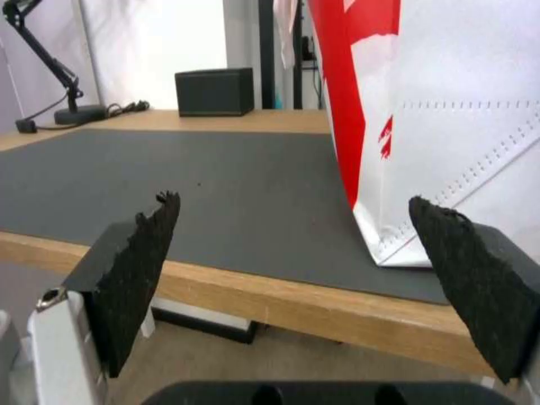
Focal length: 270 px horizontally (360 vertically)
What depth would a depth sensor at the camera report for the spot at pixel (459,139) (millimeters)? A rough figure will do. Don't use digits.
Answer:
one hundred ninety-eight millimetres
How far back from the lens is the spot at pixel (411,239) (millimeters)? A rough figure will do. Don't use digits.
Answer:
two hundred twenty-seven millimetres
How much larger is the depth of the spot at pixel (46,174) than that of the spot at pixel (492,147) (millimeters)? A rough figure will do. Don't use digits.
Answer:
two hundred seventy-one millimetres
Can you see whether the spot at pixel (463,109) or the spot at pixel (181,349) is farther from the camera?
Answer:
the spot at pixel (181,349)
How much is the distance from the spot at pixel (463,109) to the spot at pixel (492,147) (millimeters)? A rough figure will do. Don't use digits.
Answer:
twenty-nine millimetres
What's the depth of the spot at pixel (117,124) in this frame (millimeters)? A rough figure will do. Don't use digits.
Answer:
seven hundred ninety-six millimetres
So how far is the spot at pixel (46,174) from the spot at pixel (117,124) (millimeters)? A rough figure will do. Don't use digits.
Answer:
three hundred sixty-two millimetres
